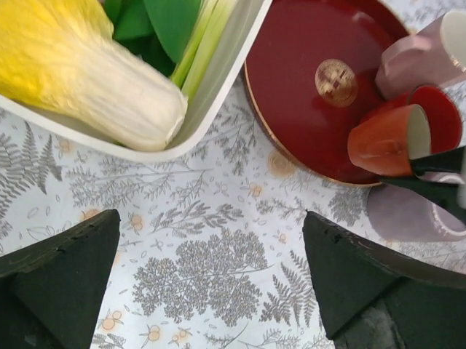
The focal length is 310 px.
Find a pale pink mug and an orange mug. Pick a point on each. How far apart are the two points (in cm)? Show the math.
Pale pink mug: at (437, 57), depth ≈ 36.0 cm
Orange mug: at (388, 141), depth ≈ 25.8 cm
Difference in the image plane ≈ 16.0 cm
Depth difference = 36.0 − 25.8 = 10.2 cm
Total distance = √(difference in the image plane² + depth difference²) = √(16.0² + 10.2²) = 19.0 cm
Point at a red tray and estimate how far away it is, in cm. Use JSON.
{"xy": [324, 38], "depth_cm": 44.8}
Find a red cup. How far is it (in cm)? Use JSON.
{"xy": [427, 96], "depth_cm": 38.1}
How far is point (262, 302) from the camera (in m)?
0.360
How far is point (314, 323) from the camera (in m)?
0.375
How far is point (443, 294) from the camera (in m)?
0.057
